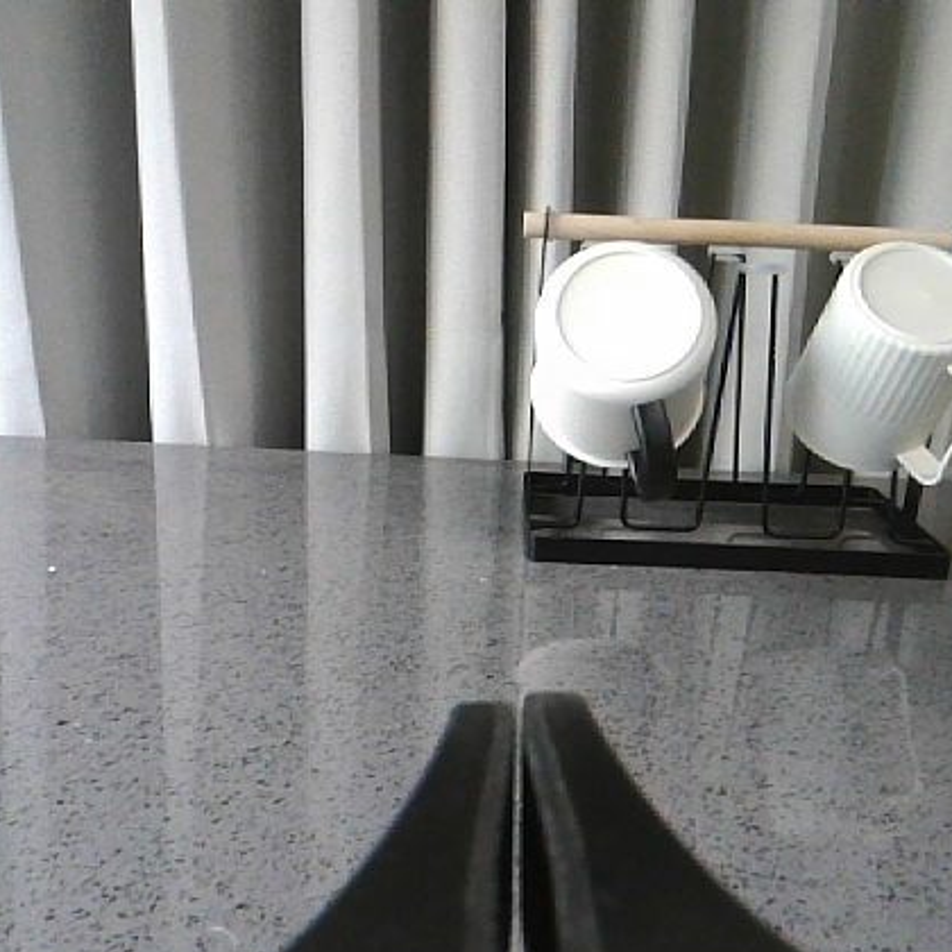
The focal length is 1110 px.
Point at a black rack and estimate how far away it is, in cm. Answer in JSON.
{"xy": [731, 520], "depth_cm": 65.8}
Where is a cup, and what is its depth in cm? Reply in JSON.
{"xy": [907, 318], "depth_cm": 53.1}
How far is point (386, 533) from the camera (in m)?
0.616
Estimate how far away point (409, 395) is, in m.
0.797
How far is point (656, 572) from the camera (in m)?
0.578
